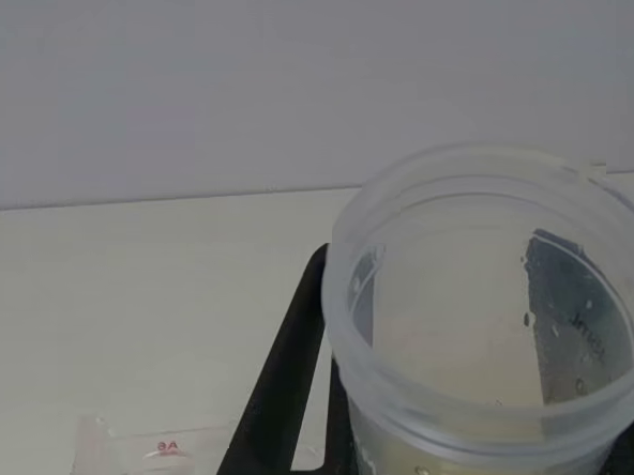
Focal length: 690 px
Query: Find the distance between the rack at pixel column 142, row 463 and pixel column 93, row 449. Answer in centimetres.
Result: 2.3 cm
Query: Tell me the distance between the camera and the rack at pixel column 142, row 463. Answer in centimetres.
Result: 29.7 cm
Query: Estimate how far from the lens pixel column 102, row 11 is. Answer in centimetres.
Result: 32.0 cm
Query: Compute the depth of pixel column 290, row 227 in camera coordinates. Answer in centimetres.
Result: 39.0 cm
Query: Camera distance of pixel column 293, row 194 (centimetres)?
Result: 40.8 cm
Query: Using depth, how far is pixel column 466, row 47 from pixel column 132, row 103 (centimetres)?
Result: 16.8 cm
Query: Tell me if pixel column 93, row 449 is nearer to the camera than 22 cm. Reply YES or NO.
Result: NO
